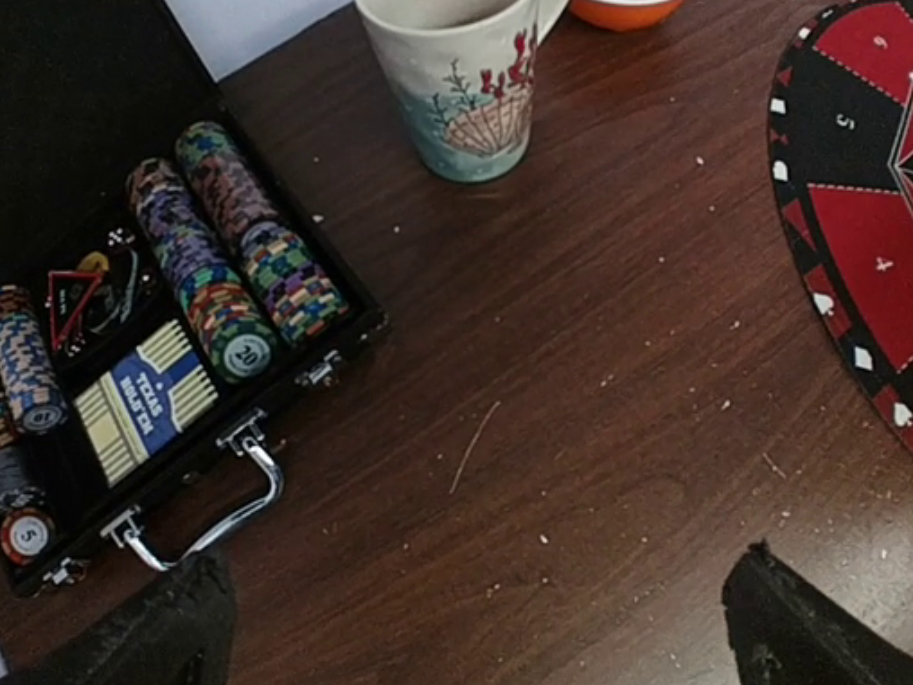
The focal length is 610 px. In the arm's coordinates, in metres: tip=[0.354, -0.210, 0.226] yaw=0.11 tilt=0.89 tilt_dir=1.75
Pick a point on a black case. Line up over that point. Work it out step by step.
Black case: at (44, 69)
Spot straight below the gripper: (523, 571)
Error right in the picture ≈ -0.285 m
Error up in the picture ≈ 0.263 m
Picture right, in the arm's axes = (cos(yaw), sin(yaw)) = (cos(0.11), sin(0.11)) = (0.994, 0.110)
Picture up, in the arm's axes = (-sin(yaw), cos(yaw)) = (-0.110, 0.994)
Move = error right · picture right + error up · picture up = -0.285 · (0.994, 0.110) + 0.263 · (-0.110, 0.994) = (-0.312, 0.230) m
Goal = tip + move = (0.354, -0.210) + (-0.312, 0.230) = (0.042, 0.020) m
Length of the move = √((-0.312)² + 0.230²) = 0.388 m
Lined up already (within 0.02 m)? 0.388 ≥ 0.02, so no
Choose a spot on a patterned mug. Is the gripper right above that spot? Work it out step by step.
Patterned mug: at (453, 6)
Spot straight below the gripper: (523, 571)
Error right in the picture ≈ -0.024 m
Error up in the picture ≈ 0.287 m
Picture right, in the arm's axes = (cos(yaw), sin(yaw)) = (cos(0.11), sin(0.11)) = (0.994, 0.110)
Picture up, in the arm's axes = (-sin(yaw), cos(yaw)) = (-0.110, 0.994)
Move = error right · picture right + error up · picture up = -0.024 · (0.994, 0.110) + 0.287 · (-0.110, 0.994) = (-0.055, 0.283) m
Goal = tip + move = (0.354, -0.210) + (-0.055, 0.283) = (0.299, 0.073) m
Length of the move = √((-0.055)² + 0.283²) = 0.288 m
Lined up (within 0.02 m)? 0.288 ≥ 0.02, so no
